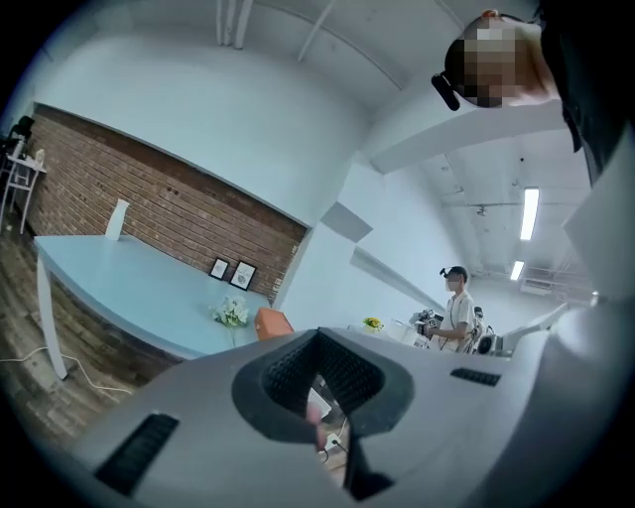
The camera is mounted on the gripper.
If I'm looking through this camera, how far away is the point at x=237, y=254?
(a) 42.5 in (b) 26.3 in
a
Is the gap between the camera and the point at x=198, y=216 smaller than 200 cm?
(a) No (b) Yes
b
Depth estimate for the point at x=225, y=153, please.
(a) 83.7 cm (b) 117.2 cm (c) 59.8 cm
a
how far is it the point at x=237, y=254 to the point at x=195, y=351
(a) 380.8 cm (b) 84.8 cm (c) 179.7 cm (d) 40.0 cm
b
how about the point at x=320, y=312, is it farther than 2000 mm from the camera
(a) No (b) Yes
a
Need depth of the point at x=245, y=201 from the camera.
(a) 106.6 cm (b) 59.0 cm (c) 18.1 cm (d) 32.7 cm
a
